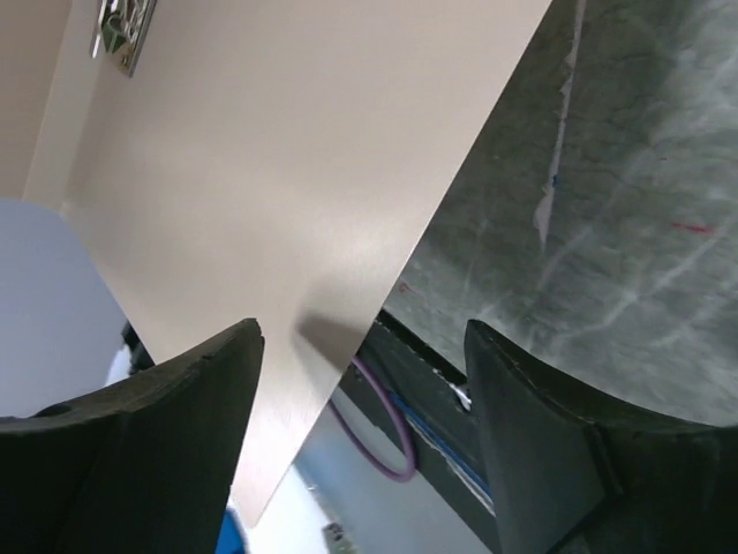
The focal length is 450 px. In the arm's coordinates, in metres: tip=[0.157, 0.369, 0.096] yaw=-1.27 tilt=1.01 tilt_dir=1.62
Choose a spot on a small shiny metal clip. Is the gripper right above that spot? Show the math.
Small shiny metal clip: pixel (121, 25)
Where the gripper would land: (535, 253)
Error right in the image ≈ -0.194 m
Error up in the image ≈ 0.066 m
Image right, in the arm's axes = (cos(yaw), sin(yaw)) = (cos(-1.27), sin(-1.27)) = (0.296, -0.955)
Image up, in the arm's axes = (-sin(yaw), cos(yaw)) = (0.955, 0.296)
Move = error right × image right + error up × image up = -0.194 × (0.296, -0.955) + 0.066 × (0.955, 0.296) = (0.006, 0.205) m
Target = tip + move = (0.157, 0.369) + (0.006, 0.205) = (0.163, 0.574) m
Length of the move = √(0.006² + 0.205²) = 0.205 m
Lined up (within 0.02 m)? 0.205 ≥ 0.02, so no
